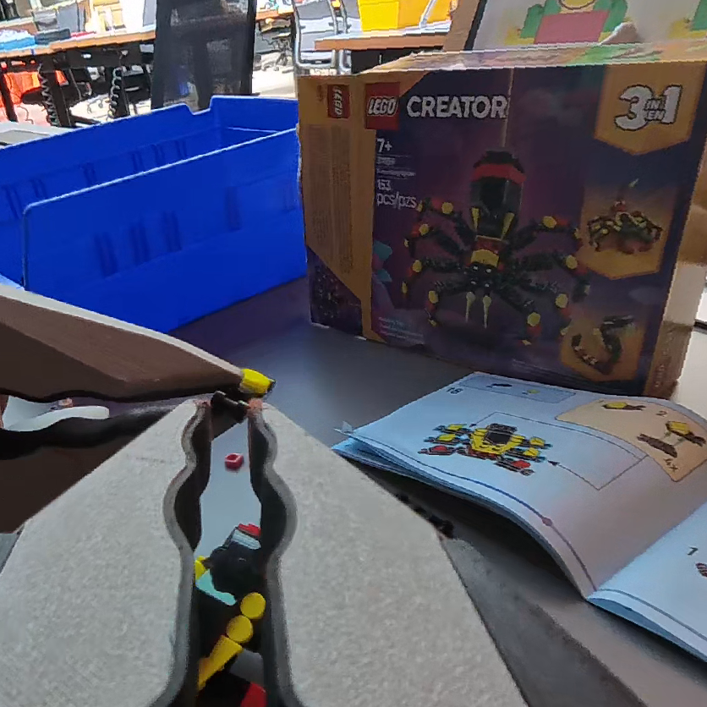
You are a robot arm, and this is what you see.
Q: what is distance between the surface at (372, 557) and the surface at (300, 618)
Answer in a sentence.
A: Taking depth into account, the surface at (372, 557) and the surface at (300, 618) are 0.6 inches apart.
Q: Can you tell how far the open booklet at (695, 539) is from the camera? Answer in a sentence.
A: The depth of the open booklet at (695, 539) is 10.0 inches.
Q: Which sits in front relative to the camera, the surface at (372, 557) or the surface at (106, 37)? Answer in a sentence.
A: Of the surface at (372, 557) and the surface at (106, 37), nearest the camera position is the surface at (372, 557).
